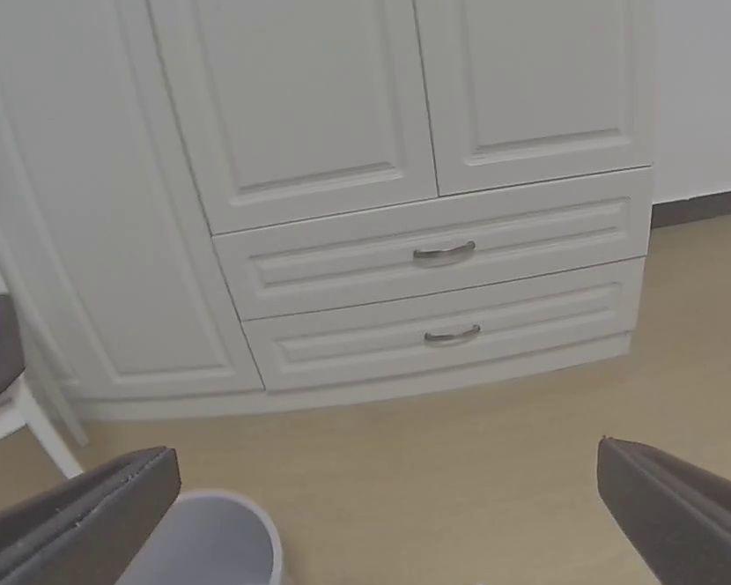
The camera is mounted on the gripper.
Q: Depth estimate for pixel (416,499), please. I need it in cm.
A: 78.1 centimeters.
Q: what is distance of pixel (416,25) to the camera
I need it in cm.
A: 59.6 centimeters.
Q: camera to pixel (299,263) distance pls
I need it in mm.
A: 807 millimeters.
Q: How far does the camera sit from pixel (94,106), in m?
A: 0.652 meters.
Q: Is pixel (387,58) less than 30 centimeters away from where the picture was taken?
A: No.
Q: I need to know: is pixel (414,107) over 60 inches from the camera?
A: No.
